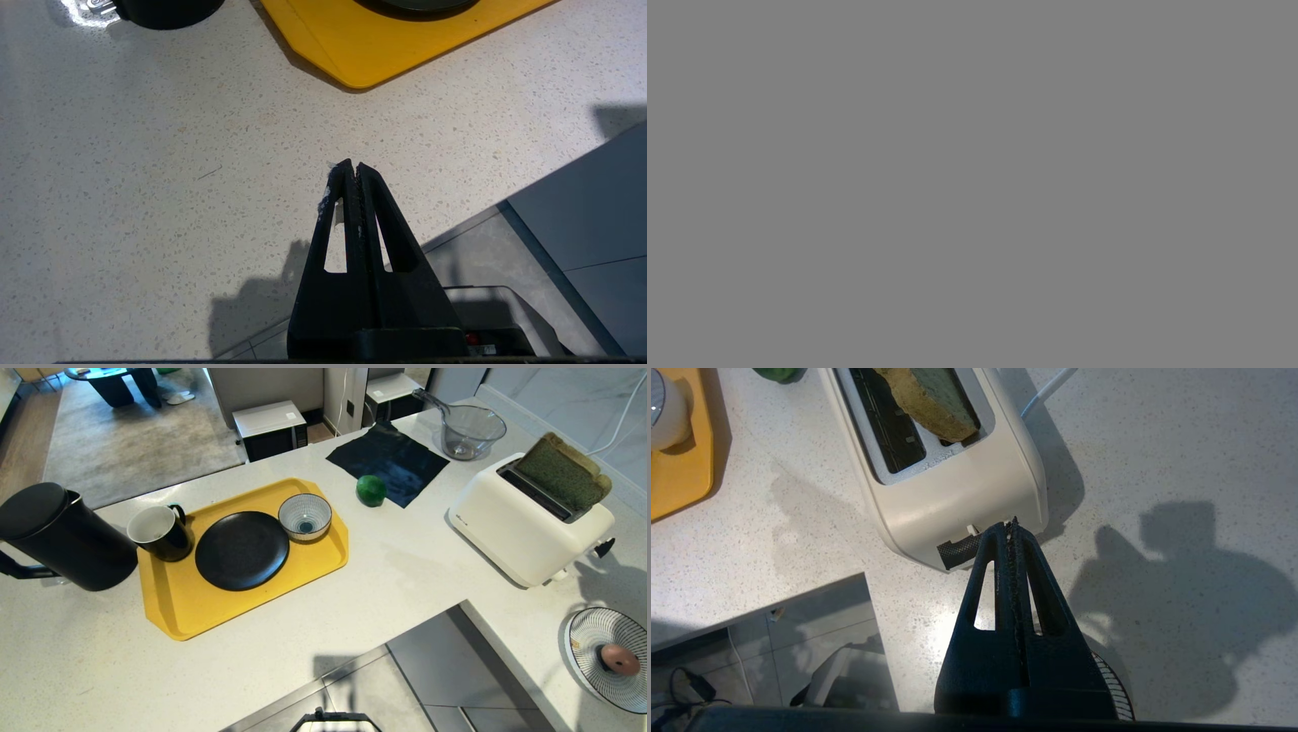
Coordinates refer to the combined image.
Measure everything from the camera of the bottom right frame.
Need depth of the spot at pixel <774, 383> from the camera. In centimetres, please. about 46.0 centimetres
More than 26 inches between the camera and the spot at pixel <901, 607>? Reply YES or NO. NO
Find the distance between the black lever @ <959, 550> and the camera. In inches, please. about 8.9 inches
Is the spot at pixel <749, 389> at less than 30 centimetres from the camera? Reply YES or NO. NO
